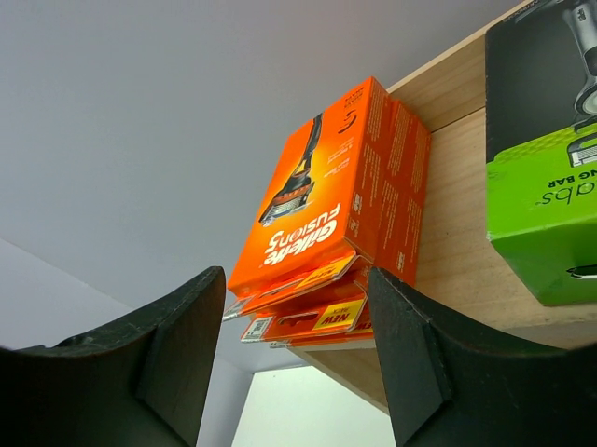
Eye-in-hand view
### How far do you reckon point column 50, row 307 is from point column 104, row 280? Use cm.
11.7 cm

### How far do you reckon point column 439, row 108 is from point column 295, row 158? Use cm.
12.7 cm

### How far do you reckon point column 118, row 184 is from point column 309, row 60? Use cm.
36.5 cm

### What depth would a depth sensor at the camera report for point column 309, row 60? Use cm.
37.2 cm

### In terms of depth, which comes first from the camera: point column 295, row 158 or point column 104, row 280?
point column 295, row 158

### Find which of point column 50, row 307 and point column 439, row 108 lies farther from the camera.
point column 50, row 307

